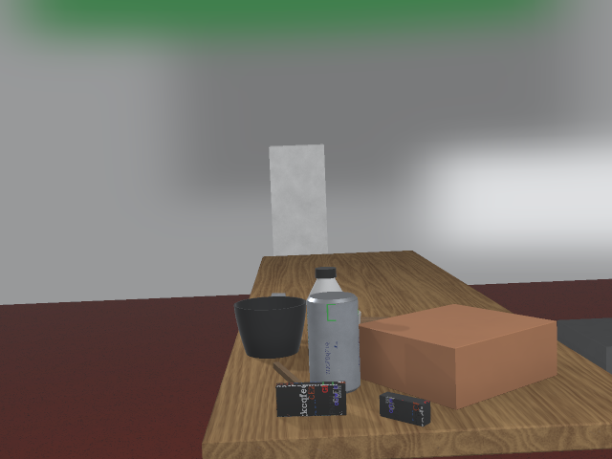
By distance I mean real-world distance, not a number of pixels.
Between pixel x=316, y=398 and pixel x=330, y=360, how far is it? 0.078 m
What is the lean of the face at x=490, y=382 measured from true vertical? 0 deg
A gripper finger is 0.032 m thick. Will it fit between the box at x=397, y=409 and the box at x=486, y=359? yes
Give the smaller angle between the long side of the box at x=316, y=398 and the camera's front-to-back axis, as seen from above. 88 deg
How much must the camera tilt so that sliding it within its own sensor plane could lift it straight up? 5 deg
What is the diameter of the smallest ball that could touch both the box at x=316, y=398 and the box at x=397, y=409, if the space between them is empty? 0.038 m
